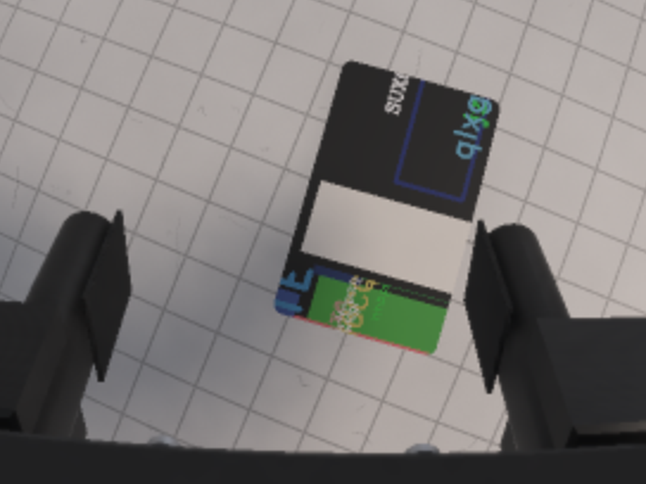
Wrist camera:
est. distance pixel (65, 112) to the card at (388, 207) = 0.115m
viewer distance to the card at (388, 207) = 0.241m
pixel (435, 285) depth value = 0.239m
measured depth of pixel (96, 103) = 0.247m
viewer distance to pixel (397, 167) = 0.241m
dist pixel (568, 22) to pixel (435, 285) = 0.101m
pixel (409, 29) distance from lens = 0.244m
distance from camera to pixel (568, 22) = 0.242m
